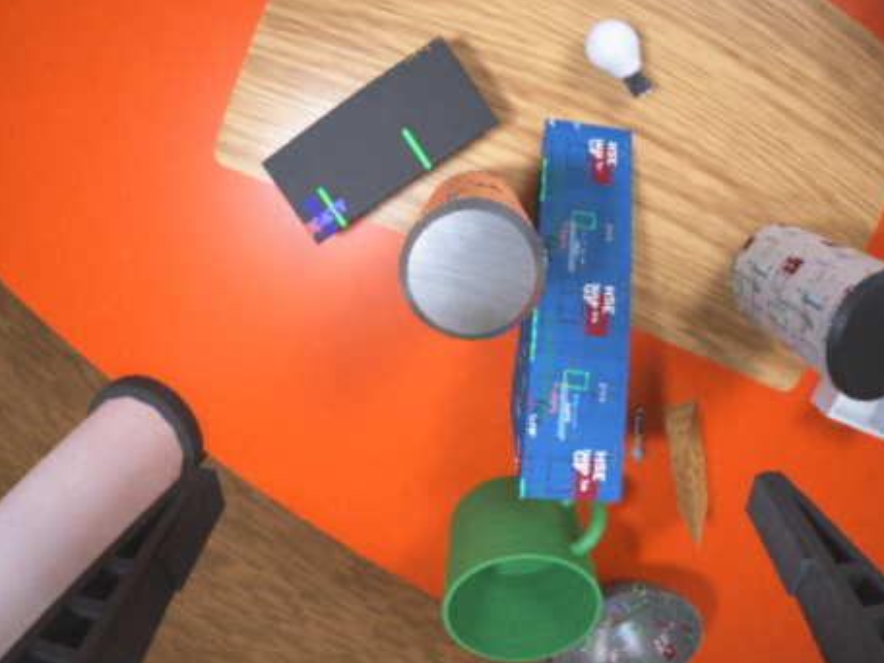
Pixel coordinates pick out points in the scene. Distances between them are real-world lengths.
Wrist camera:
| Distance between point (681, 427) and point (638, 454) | 0.04 m |
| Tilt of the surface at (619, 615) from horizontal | 2° |
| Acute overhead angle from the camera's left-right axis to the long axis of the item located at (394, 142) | 34° |
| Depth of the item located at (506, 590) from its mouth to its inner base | 0.08 m |
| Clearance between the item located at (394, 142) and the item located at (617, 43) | 0.06 m |
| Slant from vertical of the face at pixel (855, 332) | 90° |
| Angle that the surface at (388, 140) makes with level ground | 0° |
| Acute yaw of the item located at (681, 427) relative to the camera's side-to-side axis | 73° |
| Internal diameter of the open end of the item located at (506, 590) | 0.09 m |
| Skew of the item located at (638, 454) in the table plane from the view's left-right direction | 86° |
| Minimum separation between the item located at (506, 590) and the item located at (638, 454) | 0.03 m |
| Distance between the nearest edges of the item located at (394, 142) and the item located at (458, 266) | 0.01 m |
